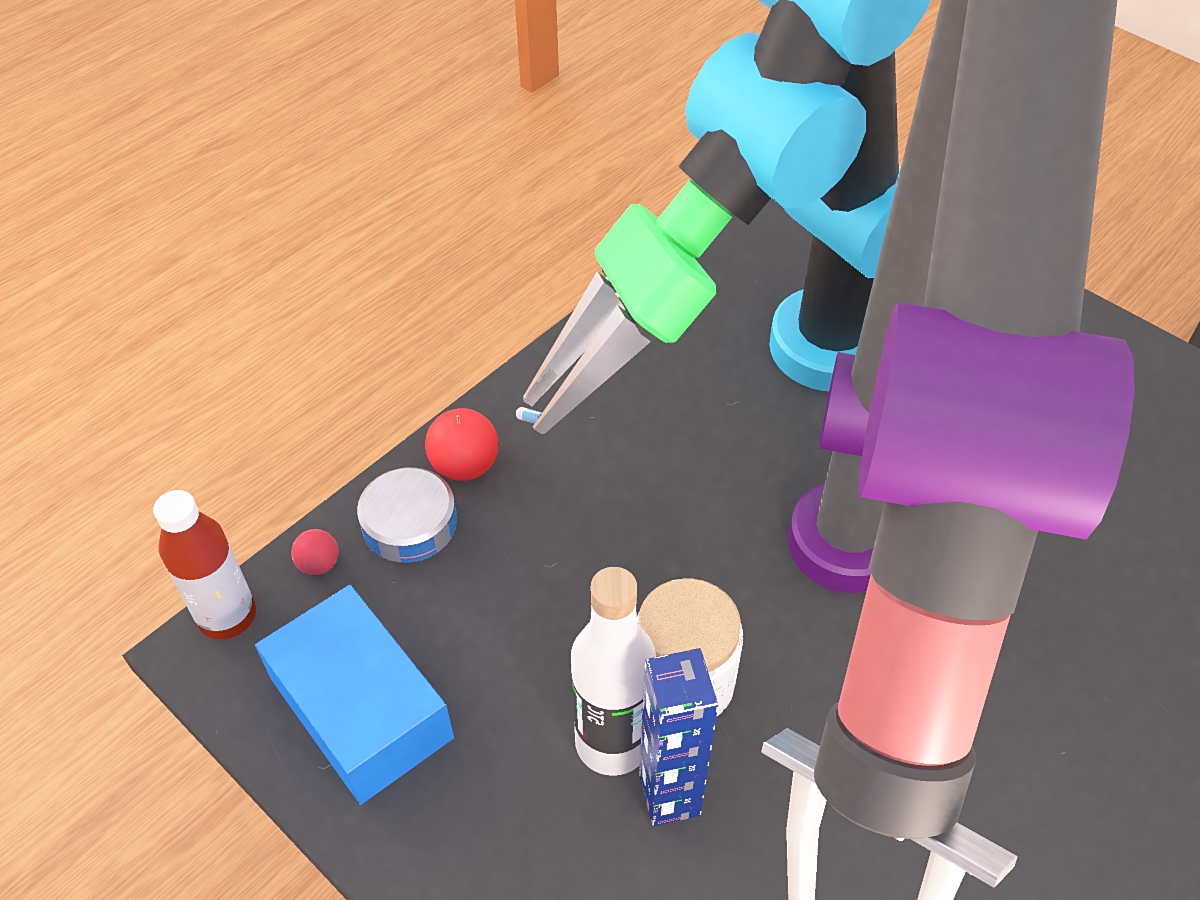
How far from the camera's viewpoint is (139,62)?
264.5cm

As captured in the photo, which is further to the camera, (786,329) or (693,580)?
(786,329)

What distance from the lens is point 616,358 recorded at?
0.914 m

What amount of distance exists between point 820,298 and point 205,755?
3.504 feet

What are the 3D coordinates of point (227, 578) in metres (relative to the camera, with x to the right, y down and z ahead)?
(-0.298, 0.103, 0.965)

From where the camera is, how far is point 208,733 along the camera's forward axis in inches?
37.95

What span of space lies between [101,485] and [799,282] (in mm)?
1227

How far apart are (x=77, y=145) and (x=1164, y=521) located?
86.92 inches

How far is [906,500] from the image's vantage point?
1.477ft

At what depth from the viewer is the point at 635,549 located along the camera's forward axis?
1.070m

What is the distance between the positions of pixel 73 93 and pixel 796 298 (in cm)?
199.6

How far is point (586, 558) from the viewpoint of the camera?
1065mm

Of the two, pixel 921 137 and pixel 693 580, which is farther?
pixel 693 580

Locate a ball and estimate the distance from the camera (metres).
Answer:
(314,552), 1.027 metres

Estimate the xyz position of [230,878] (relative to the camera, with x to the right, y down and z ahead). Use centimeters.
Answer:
(-47.4, 54.9, 154.4)

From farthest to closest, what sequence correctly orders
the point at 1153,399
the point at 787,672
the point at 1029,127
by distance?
1. the point at 1153,399
2. the point at 787,672
3. the point at 1029,127

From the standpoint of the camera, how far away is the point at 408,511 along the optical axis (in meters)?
1.054

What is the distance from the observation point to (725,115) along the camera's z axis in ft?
2.856
